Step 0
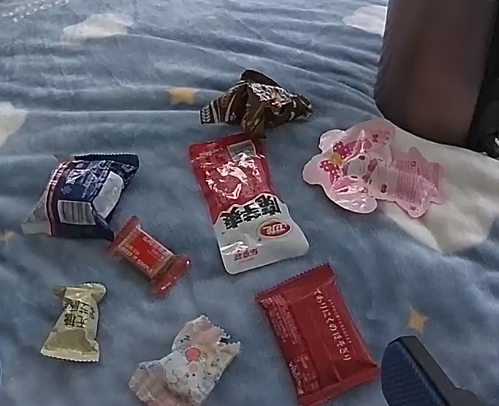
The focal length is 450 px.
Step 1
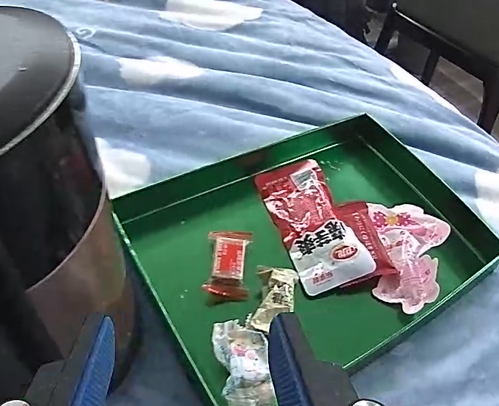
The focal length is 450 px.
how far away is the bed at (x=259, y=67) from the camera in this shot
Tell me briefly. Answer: Roughly 59.0 centimeters.
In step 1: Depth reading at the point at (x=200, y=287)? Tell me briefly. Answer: The point at (x=200, y=287) sits about 34.7 centimeters away.
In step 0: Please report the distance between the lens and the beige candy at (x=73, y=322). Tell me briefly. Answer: Somewhere near 27.8 centimeters.
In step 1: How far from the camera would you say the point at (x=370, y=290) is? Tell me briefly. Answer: Around 36.8 centimeters.
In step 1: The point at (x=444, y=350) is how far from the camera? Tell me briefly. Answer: Estimated at 32.6 centimeters.
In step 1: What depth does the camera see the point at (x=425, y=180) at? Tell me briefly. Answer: 44.1 centimeters from the camera.
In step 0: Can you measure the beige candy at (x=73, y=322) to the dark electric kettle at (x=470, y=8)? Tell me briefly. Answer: Straight line: 37.5 centimeters.
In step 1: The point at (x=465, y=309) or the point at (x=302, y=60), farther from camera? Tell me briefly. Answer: The more distant is the point at (x=302, y=60).
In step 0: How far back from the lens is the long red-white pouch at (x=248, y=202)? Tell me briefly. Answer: Around 34.8 centimeters.
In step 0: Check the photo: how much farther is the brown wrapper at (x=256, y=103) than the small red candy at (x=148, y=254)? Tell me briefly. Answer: Roughly 6.2 centimeters farther from the camera.
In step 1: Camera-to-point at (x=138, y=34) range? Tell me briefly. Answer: Roughly 65.3 centimeters.
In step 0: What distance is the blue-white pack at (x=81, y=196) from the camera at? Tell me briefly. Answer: The depth is 33.1 centimeters.
